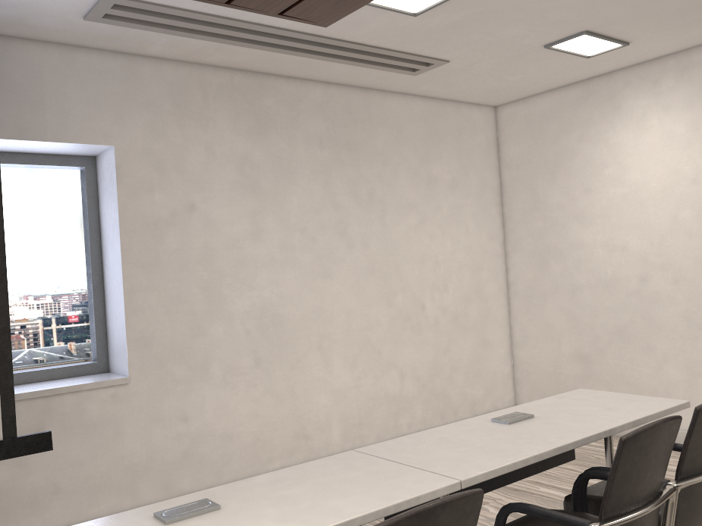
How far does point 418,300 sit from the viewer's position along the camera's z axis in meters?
5.60

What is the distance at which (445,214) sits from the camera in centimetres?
585

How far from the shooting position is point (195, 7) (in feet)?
11.7

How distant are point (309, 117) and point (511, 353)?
9.64ft

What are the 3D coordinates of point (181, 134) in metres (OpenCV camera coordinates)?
(-1.11, -0.84, 4.40)

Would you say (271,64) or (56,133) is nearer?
(56,133)

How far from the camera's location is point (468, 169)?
6050 millimetres

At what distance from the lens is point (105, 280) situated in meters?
4.39

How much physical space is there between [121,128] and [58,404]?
169 centimetres

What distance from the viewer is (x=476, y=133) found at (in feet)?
20.1

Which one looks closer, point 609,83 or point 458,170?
point 609,83

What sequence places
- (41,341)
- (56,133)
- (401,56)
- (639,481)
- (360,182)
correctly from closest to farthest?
(639,481)
(56,133)
(41,341)
(401,56)
(360,182)

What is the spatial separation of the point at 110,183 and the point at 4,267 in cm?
119

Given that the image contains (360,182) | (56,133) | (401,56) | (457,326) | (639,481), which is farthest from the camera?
(457,326)

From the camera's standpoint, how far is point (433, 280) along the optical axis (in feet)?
18.8

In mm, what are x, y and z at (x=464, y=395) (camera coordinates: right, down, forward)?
(988, 1157, 5872)

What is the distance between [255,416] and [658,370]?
308 centimetres

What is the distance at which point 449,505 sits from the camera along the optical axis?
1565mm

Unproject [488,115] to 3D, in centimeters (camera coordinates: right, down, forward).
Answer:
(128, -137, 625)

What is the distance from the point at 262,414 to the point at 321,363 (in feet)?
1.95

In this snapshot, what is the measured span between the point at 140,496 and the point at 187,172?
206 centimetres

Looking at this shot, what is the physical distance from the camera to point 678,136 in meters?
4.96
